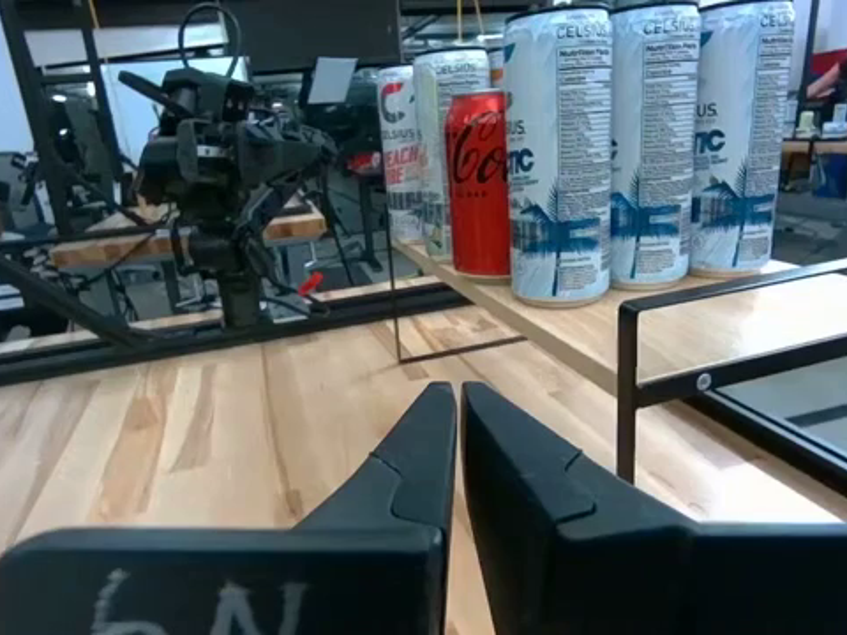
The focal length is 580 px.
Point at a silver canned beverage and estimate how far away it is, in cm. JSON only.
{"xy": [655, 25], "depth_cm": 28.9}
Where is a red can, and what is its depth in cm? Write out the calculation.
Pixel: (475, 120)
Opposite edges: (474, 92), (480, 276)
Span in pixels = sqrt((480 - 474)^2 + (276 - 92)^2) = 184 px
Actual span: about 11.5 cm
Depth = focal length * actual span / span in pixels = 580 * 11.5 / 184 = 36.2 cm
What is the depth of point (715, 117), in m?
0.317
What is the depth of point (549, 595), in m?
0.061
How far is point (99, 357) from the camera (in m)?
0.697
